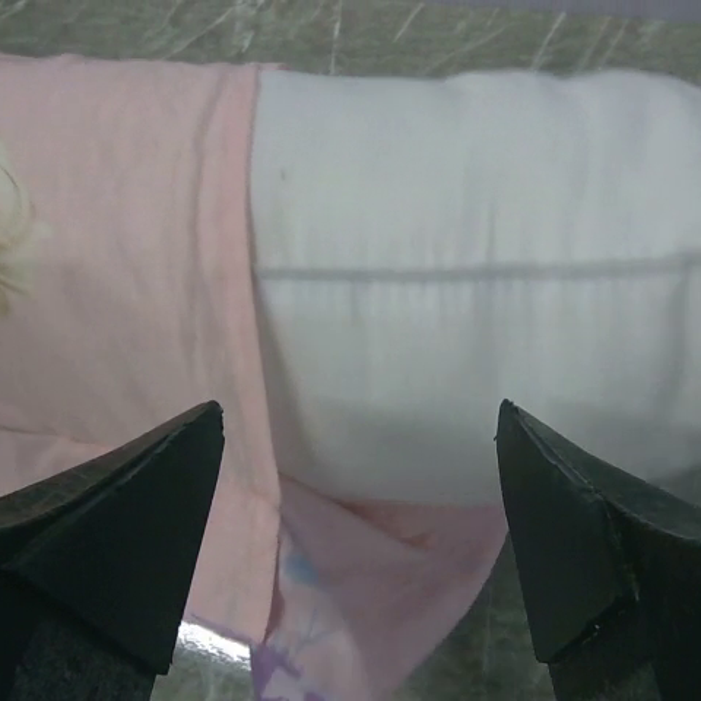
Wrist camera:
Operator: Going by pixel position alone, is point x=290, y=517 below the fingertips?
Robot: Yes.
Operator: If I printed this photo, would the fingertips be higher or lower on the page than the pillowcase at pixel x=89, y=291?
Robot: The fingertips are lower in the photo.
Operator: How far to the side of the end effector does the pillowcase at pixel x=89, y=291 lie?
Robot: I'd say 9.3 centimetres left.
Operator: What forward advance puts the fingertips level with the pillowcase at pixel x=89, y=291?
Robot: Approximately 5.7 centimetres.
